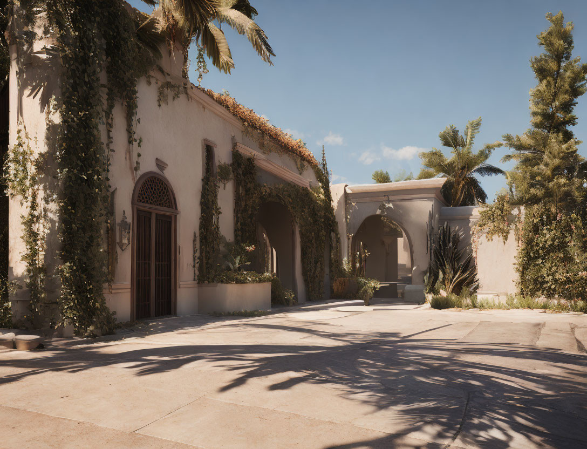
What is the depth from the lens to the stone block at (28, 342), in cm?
525.0
